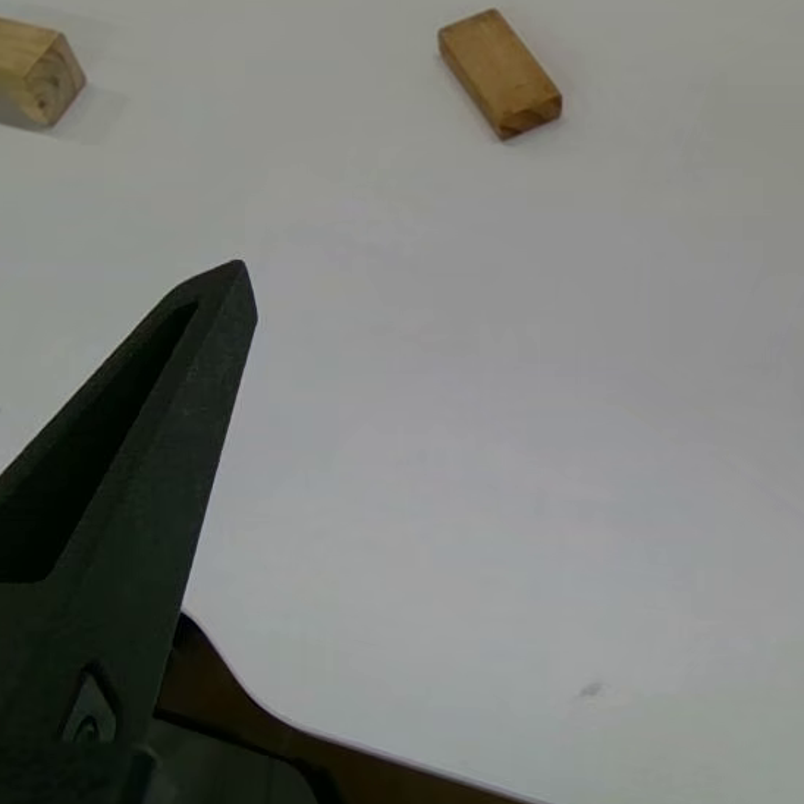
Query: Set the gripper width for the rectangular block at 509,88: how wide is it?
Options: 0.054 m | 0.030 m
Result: 0.030 m
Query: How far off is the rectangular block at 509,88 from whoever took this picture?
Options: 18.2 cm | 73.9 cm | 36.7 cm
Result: 36.7 cm
